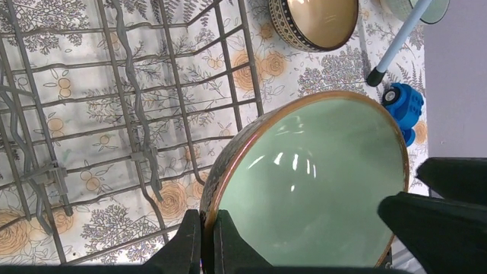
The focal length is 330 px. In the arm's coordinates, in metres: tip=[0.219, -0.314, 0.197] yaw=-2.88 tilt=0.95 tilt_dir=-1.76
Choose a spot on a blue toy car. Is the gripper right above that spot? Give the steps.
Blue toy car: at (403, 101)
Going straight down, the gripper lands at: (111, 182)
Offset right in the picture ≈ 0.411 m
Offset up in the picture ≈ 0.103 m
Picture right, in the arm's axes = (cos(yaw), sin(yaw)) = (cos(-2.88), sin(-2.88)) = (-0.966, -0.259)
Picture up, in the arm's axes = (-sin(yaw), cos(yaw)) = (0.259, -0.966)
Move = offset right × picture right + offset up × picture up = 0.411 × (-0.966, -0.259) + 0.103 × (0.259, -0.966) = (-0.370, -0.206) m
Goal = tip + move = (0.219, -0.314) + (-0.370, -0.206) = (-0.151, -0.520) m
Distance to move = √((-0.370)² + (-0.206)²) = 0.423 m
Lined up (within 0.02 m)? 0.423 ≥ 0.02, so no
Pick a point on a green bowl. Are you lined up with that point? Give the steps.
Green bowl: at (307, 171)
Going straight down, the gripper lands at: (111, 182)
Offset right in the picture ≈ 0.059 m
Offset up in the picture ≈ 0.017 m
Picture right, in the arm's axes = (cos(yaw), sin(yaw)) = (cos(-2.88), sin(-2.88)) = (-0.966, -0.259)
Picture up, in the arm's axes = (-sin(yaw), cos(yaw)) = (0.259, -0.966)
Move = offset right × picture right + offset up × picture up = 0.059 × (-0.966, -0.259) + 0.017 × (0.259, -0.966) = (-0.053, -0.032) m
Goal = tip + move = (0.219, -0.314) + (-0.053, -0.032) = (0.166, -0.346) m
Distance to move = √((-0.053)² + (-0.032)²) = 0.062 m
Lined up (within 0.02 m)? 0.062 ≥ 0.02, so no
